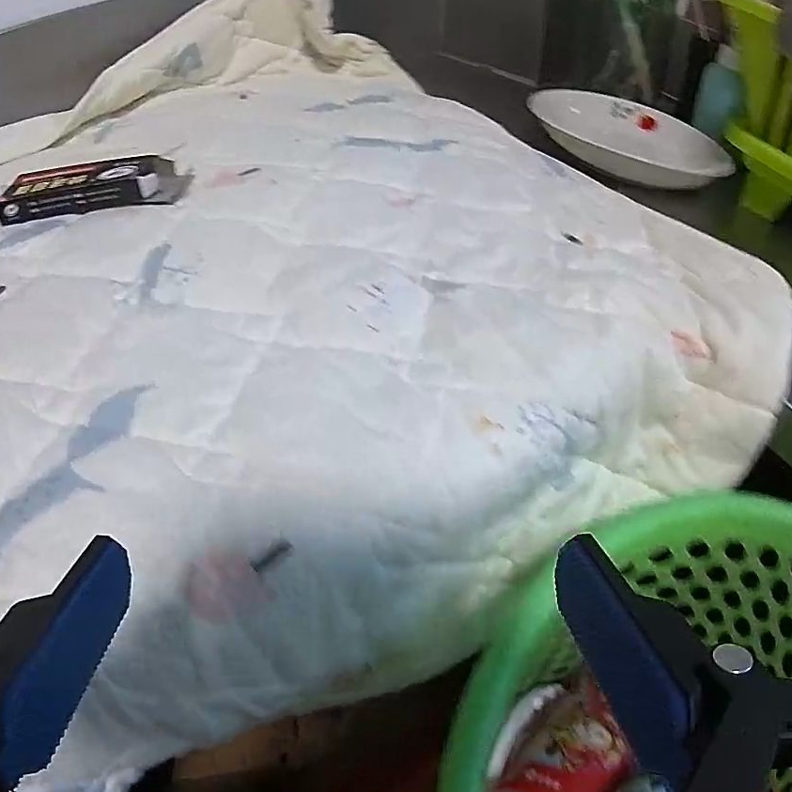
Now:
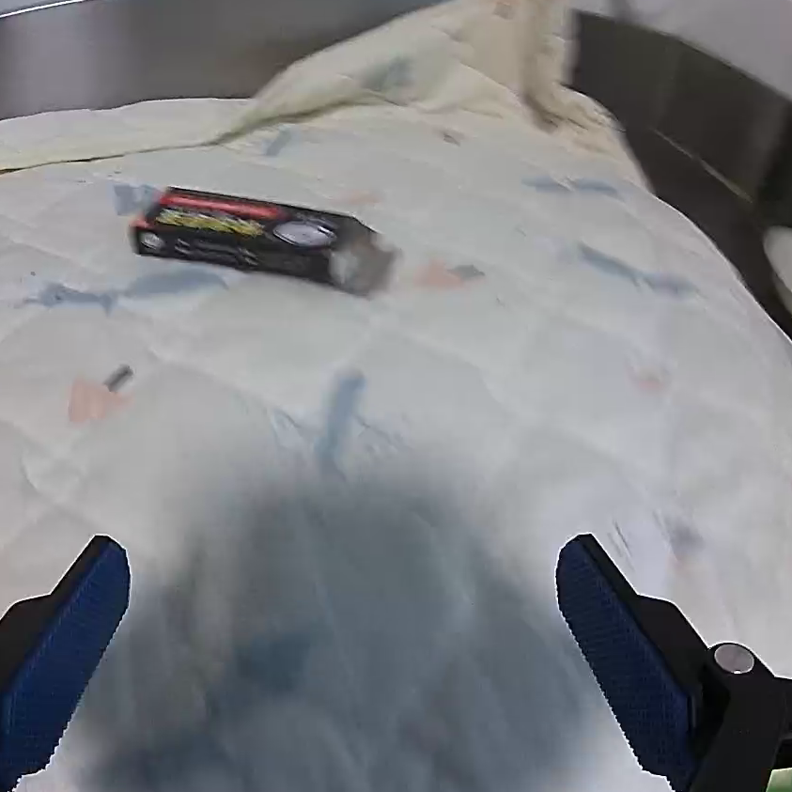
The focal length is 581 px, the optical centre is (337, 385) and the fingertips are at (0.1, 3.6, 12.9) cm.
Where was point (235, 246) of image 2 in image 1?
[70, 195]
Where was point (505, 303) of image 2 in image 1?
[278, 181]
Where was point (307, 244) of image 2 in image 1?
[119, 177]
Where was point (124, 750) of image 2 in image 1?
[11, 497]
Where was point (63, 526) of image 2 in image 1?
out of view
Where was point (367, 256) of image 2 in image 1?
[168, 178]
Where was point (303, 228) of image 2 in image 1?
[118, 170]
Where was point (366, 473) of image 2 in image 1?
[175, 296]
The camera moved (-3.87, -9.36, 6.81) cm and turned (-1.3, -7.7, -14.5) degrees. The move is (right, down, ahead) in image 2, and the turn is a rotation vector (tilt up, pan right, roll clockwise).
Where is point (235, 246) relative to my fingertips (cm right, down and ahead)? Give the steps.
Match in image 1: (70, 195)
Lens distortion: too large to triangulate
Estimated depth ≈ 26.9 cm
Right of the camera ≈ -4.9 cm
Down from the camera ≈ -6.6 cm
Offset = (right, down, depth) − fingertips = (-4.9, -6.6, 26.9) − (0.1, 3.6, 12.9) = (-5.0, -10.2, 14.0) cm
Between the fingers? no
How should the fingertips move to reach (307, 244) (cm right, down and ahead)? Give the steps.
Match in image 1: (119, 177)
Lens distortion: too large to triangulate
Estimated depth ≈ 26.6 cm
Right of the camera = (x − centre x) × depth / focal length = (307 − 337) × 26.6 / 581 = -1.4 cm
Down from the camera = (y − centre y) × depth / focal length = (244 − 385) × 26.6 / 581 = -6.5 cm
Offset = (right, down, depth) − fingertips = (-1.4, -6.5, 26.6) − (0.1, 3.6, 12.9) = (-1.5, -10.1, 13.7) cm
Between the fingers? no
